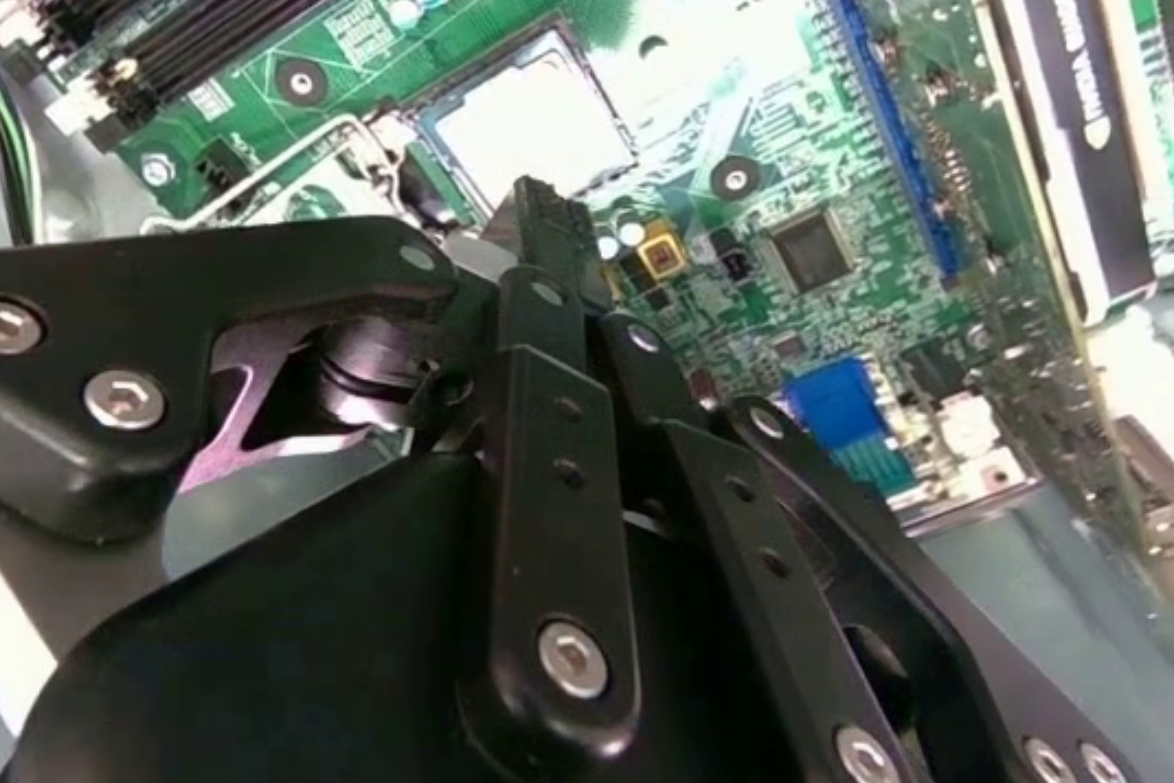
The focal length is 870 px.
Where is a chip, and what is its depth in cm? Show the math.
Location: (808, 246)
Edge pixels: (785, 265), (840, 237)
Apparent size = √((840 − 785)² + (265 − 237)²) = 62 px
True size ≈ 1.5 cm
Distance from the camera = focal length × true size ÷ apparent size = 870 × 1.5 ÷ 62 = 21.0 cm
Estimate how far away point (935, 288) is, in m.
0.228
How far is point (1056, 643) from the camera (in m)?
0.184
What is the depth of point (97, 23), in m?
0.185
